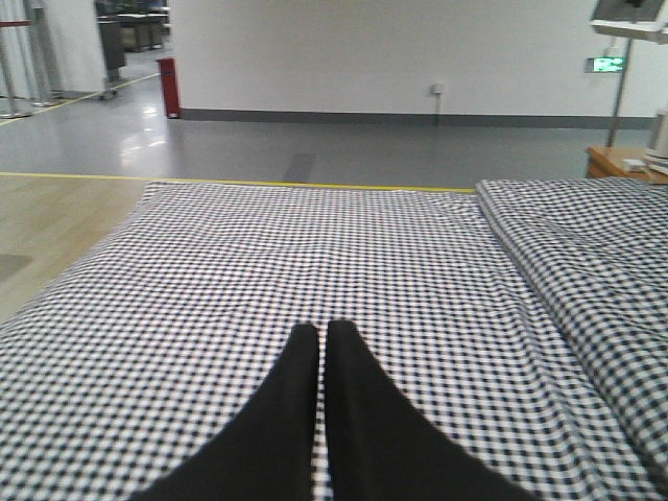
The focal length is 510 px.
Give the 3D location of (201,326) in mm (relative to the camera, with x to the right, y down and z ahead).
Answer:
(-217, 175, 938)

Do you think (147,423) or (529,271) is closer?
(147,423)

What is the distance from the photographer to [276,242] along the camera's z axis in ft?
4.176

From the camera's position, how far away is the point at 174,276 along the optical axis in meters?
1.120

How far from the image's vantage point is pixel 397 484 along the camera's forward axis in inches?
2.38

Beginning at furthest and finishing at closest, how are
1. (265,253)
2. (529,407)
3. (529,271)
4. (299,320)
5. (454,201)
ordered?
(454,201) → (265,253) → (529,271) → (299,320) → (529,407)

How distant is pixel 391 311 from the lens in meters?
0.888

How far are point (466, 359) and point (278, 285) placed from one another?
1.396 feet

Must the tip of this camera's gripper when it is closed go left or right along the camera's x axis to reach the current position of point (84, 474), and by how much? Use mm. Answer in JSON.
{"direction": "left", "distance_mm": 295}

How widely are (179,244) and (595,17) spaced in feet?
6.117

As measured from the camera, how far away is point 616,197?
1.305 m

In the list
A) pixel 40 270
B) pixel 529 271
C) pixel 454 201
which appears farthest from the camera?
pixel 40 270

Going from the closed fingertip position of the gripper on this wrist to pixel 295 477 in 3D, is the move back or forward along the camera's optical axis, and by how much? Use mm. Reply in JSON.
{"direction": "back", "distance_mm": 58}

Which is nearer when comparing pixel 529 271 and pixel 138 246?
pixel 529 271

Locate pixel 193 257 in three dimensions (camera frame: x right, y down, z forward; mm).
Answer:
(-297, 65, 1201)

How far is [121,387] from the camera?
79.1cm

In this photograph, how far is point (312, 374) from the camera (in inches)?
3.68

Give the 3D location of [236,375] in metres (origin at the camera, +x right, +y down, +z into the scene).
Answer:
(-0.133, 0.227, 0.809)

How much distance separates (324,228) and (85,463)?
0.817m

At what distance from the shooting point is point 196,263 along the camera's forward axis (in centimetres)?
117.2

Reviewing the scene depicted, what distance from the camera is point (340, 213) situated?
1.455 meters

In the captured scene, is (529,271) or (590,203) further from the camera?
(590,203)

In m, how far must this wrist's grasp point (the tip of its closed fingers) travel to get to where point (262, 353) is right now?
0.768

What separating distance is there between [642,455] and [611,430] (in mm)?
47

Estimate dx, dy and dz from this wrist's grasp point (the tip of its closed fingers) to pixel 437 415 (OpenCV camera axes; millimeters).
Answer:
(157, 223, 585)

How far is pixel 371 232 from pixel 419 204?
25.6cm

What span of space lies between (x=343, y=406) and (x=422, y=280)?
1.036 meters
